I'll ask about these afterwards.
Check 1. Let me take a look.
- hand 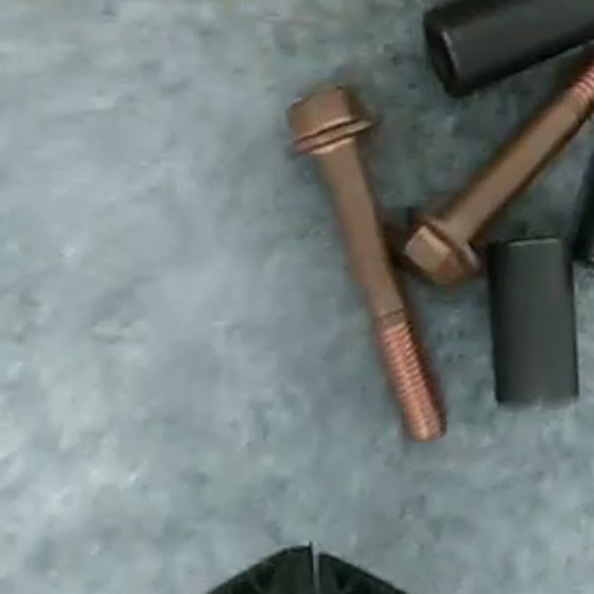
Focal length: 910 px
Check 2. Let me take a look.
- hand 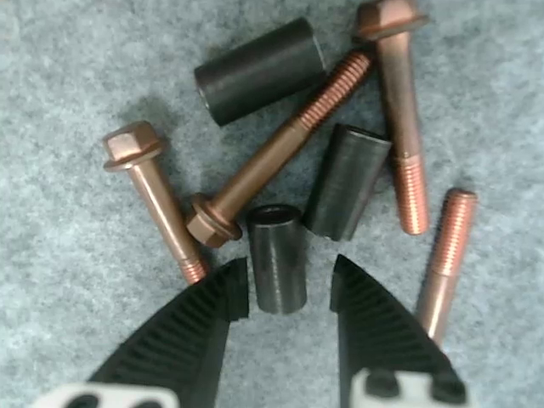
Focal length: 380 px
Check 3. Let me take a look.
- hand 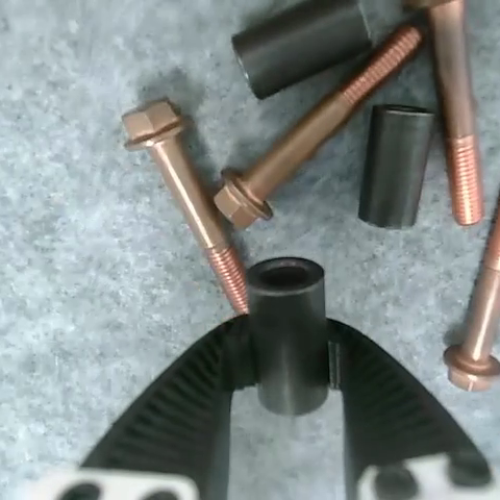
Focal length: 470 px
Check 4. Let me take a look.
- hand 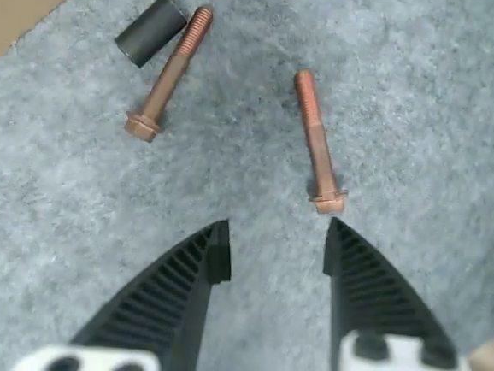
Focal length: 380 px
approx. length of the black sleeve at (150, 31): 3 cm
